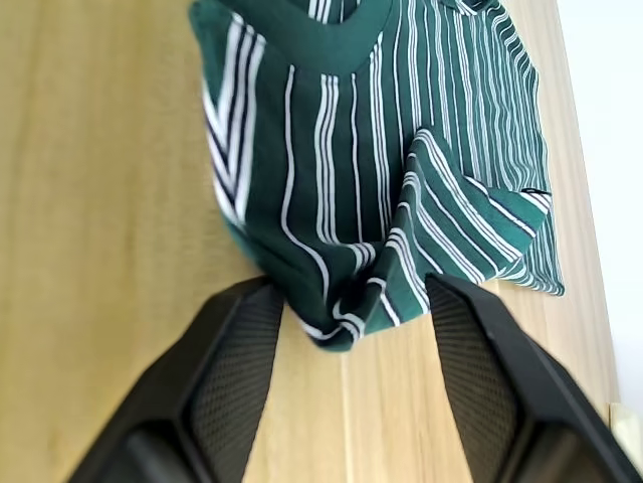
Roughly how much farther back than the surface at (480, 290) is the surface at (174, 182)? About 0.9 in
For this image, determine the depth of the surface at (197, 220). About 4.0 in
What's the depth of the surface at (53, 103) in this frame? About 3.3 in
Distance of the surface at (156, 294) from the lens? About 3.7 in
Measure the straight-line distance from the surface at (197, 220) to the surface at (171, 199). About 0.4 in
